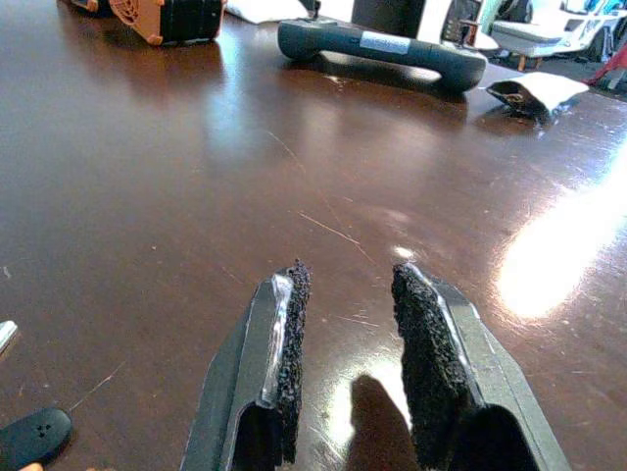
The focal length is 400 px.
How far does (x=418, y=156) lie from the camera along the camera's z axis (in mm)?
252

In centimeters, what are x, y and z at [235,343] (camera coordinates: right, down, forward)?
(-1.5, 2.2, 7.7)

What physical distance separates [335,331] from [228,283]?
1.68 inches

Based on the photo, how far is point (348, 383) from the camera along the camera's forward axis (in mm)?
116

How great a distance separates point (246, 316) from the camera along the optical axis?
0.274ft

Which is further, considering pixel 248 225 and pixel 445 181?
pixel 445 181

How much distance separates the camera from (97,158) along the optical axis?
0.666ft

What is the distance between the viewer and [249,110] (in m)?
0.286

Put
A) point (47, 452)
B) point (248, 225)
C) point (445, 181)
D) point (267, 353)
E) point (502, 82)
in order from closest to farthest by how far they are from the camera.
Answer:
point (267, 353)
point (47, 452)
point (248, 225)
point (445, 181)
point (502, 82)

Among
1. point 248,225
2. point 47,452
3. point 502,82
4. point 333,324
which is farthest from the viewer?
point 502,82

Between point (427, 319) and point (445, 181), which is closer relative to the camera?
point (427, 319)

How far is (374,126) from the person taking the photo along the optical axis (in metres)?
0.291

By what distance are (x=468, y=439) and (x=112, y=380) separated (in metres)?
0.093

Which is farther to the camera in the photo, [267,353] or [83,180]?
[83,180]

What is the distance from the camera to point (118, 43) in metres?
0.399

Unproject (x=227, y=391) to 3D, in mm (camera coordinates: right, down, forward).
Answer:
(-15, 27, 68)

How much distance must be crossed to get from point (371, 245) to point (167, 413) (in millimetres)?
102

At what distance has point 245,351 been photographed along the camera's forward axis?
7.4 centimetres

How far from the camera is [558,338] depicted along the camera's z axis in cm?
13.8

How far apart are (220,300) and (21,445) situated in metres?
0.063

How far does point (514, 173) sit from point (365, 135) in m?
0.097

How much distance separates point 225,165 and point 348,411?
0.145m

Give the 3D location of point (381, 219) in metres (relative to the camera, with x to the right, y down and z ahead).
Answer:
(0.032, -0.005, 0.189)
